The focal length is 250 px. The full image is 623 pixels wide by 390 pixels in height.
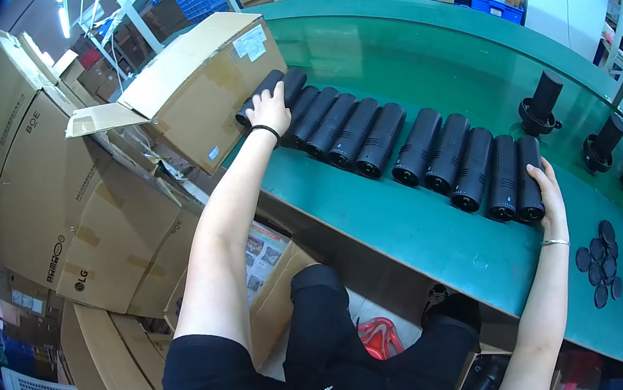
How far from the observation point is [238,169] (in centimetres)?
35.7

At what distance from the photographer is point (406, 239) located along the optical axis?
0.39 meters

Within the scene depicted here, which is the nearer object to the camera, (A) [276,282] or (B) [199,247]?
(B) [199,247]

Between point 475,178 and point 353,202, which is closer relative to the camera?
point 475,178

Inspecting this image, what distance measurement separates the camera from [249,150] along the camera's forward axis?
376 mm

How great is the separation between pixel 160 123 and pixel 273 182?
0.29 meters

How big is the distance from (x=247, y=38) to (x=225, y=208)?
441 millimetres

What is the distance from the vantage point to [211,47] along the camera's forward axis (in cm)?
46.3

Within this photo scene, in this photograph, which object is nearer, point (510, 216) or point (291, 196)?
point (510, 216)

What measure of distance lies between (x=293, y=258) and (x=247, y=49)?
0.69m

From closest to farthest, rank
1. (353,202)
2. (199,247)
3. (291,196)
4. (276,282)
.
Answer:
(199,247), (353,202), (291,196), (276,282)

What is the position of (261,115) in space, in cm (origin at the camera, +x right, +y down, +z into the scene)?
(-9.5, -14.9, 43.6)

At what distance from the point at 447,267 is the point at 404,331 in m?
0.75

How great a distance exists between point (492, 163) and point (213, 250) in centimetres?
46.8

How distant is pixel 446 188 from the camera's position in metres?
0.38

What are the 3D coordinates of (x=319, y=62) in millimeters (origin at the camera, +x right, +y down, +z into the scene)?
(54, -1129, 1866)

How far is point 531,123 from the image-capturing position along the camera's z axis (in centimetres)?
35.9

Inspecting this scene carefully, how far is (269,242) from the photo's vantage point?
0.98 meters

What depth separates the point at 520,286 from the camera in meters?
0.28

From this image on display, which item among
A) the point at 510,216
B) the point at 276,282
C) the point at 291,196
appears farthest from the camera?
the point at 276,282

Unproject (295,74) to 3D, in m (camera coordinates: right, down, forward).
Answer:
(-0.043, -0.295, 0.546)

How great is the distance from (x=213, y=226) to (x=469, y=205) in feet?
1.30

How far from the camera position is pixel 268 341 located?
792 millimetres
